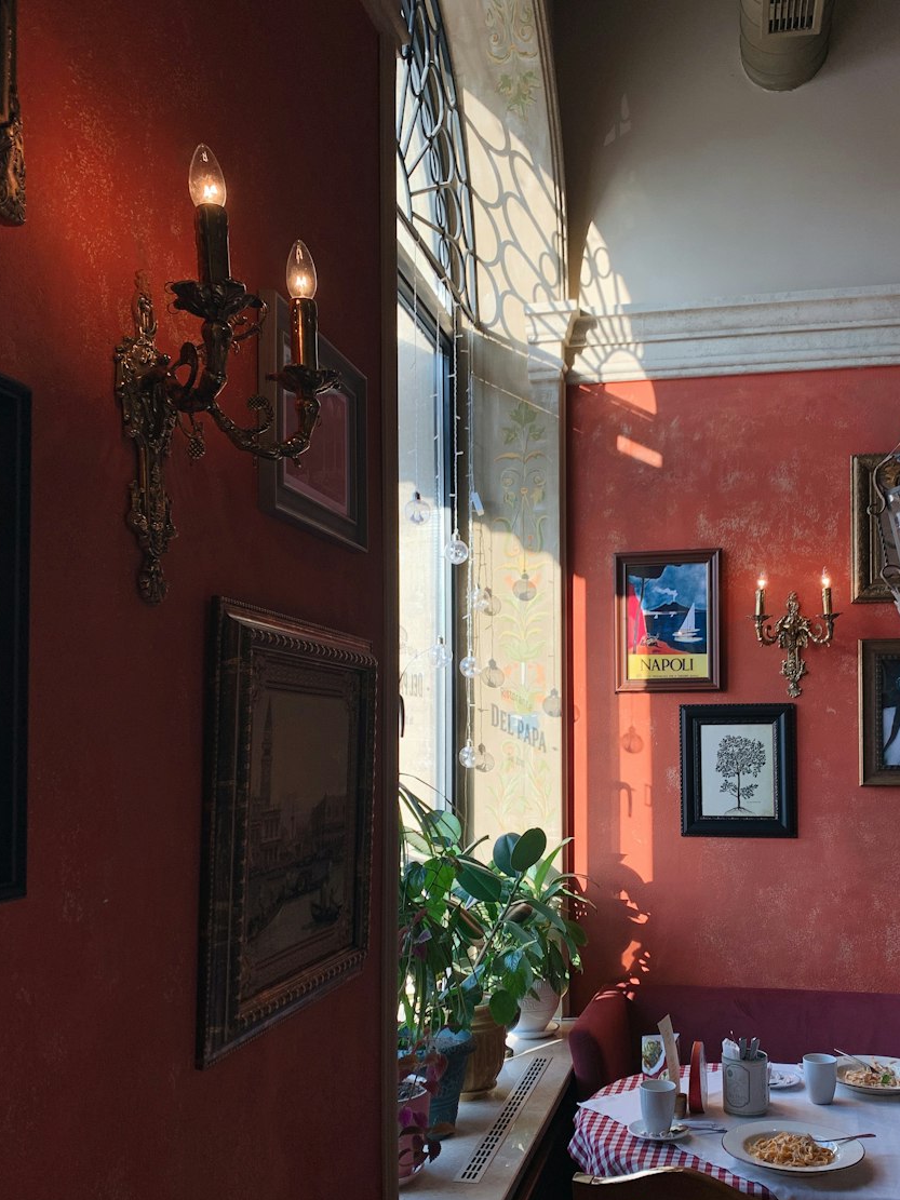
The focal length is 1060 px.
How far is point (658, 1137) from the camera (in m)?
2.492
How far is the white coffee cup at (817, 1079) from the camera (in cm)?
271.1
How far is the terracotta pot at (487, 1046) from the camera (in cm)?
294.1
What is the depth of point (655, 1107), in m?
2.492
